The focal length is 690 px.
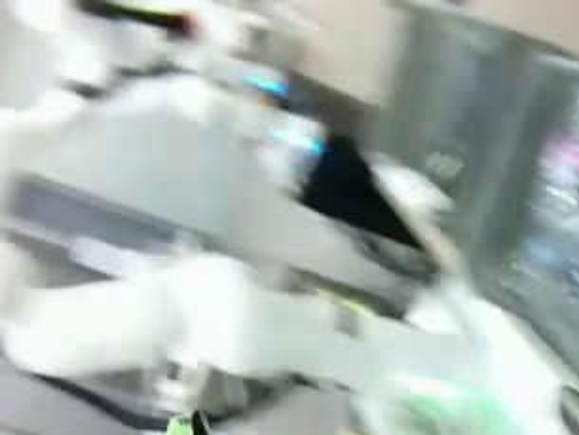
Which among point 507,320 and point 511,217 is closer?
point 507,320

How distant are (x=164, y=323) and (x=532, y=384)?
0.534m

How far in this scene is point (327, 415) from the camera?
3.271m

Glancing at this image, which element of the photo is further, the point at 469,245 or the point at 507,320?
the point at 469,245

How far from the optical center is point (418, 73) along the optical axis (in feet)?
3.060

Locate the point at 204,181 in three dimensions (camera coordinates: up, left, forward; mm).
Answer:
(289, 685, 5509)

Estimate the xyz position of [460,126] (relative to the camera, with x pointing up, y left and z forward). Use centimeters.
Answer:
(12.5, -22.8, 91.2)

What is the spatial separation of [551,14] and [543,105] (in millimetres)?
251

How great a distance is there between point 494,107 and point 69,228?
4769mm

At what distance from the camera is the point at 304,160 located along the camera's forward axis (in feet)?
6.358

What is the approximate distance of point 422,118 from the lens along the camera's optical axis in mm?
955

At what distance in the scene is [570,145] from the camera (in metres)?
0.616

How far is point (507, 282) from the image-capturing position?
63.8 cm

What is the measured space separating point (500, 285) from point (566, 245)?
0.075 meters

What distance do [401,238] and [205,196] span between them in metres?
3.710

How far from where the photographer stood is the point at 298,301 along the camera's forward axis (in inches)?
37.30

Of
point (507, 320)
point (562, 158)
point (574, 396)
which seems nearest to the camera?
point (574, 396)

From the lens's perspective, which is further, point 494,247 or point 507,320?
point 494,247

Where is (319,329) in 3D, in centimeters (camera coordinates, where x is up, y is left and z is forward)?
(-15.3, -4.0, 94.1)

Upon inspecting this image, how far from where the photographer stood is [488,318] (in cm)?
58.6

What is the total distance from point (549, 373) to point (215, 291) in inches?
20.32

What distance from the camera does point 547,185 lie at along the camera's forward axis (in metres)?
0.625

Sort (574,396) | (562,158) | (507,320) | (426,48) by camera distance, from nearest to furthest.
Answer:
1. (574,396)
2. (507,320)
3. (562,158)
4. (426,48)
